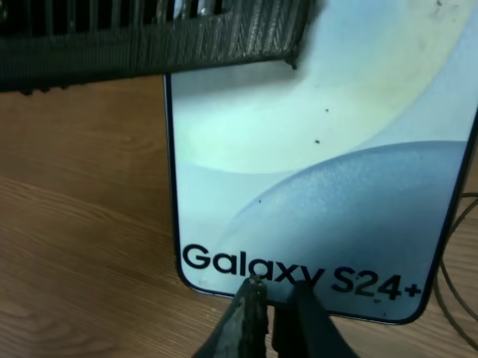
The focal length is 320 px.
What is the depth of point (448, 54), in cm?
6.5
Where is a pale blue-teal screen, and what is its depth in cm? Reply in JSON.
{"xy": [316, 149], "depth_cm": 7.6}
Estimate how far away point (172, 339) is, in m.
0.402
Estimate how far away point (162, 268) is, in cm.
43.8
